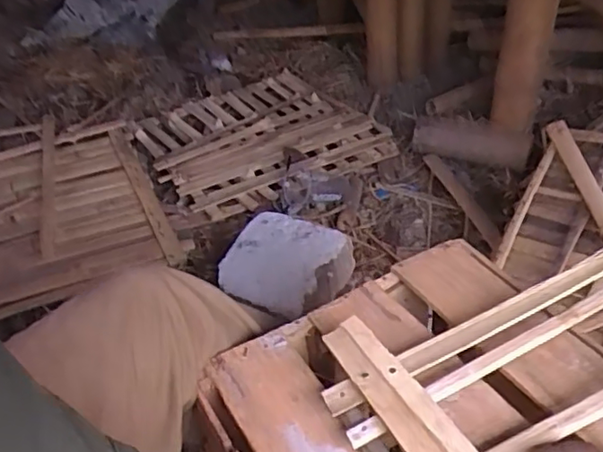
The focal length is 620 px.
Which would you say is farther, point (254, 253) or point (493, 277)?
point (254, 253)

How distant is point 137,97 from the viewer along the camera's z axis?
1.660 metres

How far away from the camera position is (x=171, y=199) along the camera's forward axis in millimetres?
1308

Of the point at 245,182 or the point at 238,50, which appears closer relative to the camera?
the point at 245,182

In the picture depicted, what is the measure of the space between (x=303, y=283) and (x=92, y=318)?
1.623ft

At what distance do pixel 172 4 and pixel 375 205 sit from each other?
1.111m

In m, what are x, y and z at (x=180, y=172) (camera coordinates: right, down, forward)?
(-0.261, -0.115, 1.349)

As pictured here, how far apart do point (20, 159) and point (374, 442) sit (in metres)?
1.045

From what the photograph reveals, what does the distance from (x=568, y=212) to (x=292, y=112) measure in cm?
73.6

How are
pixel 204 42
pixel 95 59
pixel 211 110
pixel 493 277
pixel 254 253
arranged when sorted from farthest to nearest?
pixel 204 42, pixel 95 59, pixel 211 110, pixel 254 253, pixel 493 277

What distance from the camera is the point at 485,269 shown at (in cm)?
72.5

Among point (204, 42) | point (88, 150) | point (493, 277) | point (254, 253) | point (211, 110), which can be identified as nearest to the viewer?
point (493, 277)

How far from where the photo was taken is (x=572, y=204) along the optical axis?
40.14 inches

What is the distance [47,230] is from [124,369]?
2.177ft

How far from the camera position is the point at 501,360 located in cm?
59.0

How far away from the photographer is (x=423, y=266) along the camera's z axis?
28.65 inches

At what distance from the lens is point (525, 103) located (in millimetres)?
1411

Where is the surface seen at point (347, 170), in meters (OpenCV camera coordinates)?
(0.103, -0.123, 1.391)

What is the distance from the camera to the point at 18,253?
1102 millimetres

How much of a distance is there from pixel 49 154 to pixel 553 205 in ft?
3.219

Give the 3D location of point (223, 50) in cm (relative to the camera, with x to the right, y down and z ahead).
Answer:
(-24.2, -54.6, 194.6)

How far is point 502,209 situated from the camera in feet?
4.128

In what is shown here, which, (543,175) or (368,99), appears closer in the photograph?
(543,175)
